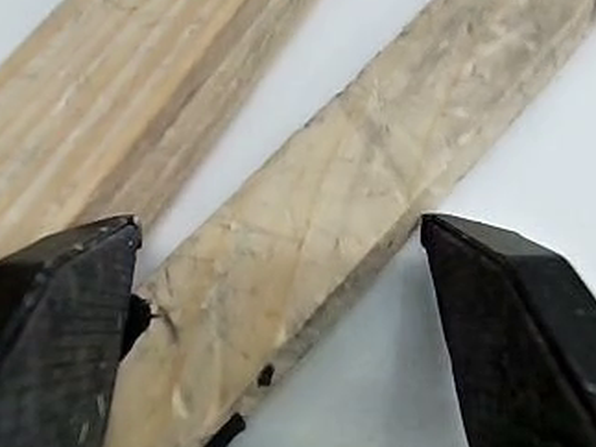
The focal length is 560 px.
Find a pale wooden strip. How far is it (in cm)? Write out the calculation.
Location: (299, 241)
Edges: (276, 152), (388, 257)
Size in pixels = √((388 − 276)² + (257 − 152)²) = 154 px
True size ≈ 2.9 cm
Depth = focal length × true size ÷ size in pixels = 560 × 2.9 ÷ 154 = 10.5 cm
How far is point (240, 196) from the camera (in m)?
0.104
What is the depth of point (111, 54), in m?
0.122
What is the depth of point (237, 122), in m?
0.130
